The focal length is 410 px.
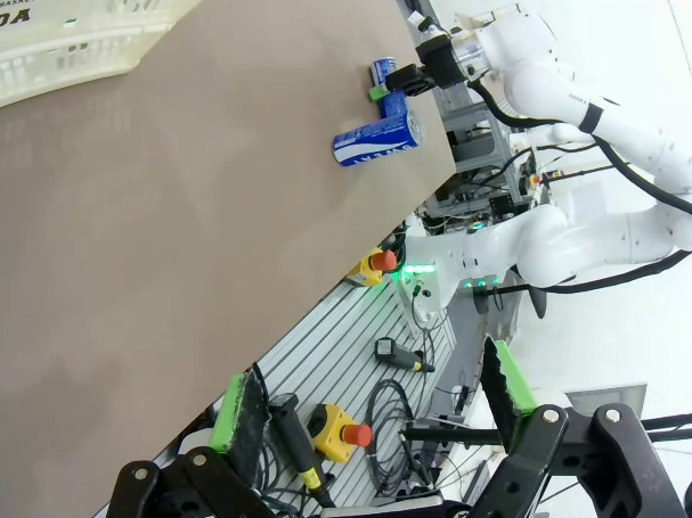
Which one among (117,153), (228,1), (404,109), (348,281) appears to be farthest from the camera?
(348,281)

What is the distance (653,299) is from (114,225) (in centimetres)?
433.3

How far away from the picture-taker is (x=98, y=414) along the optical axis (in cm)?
28.8

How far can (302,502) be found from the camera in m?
0.610

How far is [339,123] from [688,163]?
0.593 metres

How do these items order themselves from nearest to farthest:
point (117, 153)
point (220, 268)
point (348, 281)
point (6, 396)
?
point (6, 396) → point (117, 153) → point (220, 268) → point (348, 281)

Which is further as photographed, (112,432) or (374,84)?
(374,84)

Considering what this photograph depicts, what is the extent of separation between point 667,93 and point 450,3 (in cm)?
246.7

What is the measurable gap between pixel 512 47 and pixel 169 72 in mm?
529

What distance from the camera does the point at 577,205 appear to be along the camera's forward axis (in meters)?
2.955

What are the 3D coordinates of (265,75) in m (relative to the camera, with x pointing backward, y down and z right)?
(-0.508, -0.245, -0.108)

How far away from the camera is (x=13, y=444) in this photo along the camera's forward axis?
219mm

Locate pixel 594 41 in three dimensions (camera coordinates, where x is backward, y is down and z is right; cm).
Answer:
(-313.6, -214.5, 243.9)

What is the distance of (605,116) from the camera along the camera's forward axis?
21.56 inches

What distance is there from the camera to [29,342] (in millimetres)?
250

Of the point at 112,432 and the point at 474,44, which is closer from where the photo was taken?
the point at 112,432

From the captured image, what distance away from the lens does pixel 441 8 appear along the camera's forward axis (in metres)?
3.873

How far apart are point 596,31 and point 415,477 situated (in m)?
4.182

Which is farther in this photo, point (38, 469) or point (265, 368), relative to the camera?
point (265, 368)

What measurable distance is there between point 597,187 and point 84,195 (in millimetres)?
3537

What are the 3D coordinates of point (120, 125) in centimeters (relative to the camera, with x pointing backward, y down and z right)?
(-33.8, -12.7, -21.4)

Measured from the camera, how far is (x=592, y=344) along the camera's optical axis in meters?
3.438

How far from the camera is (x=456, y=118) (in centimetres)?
279.0
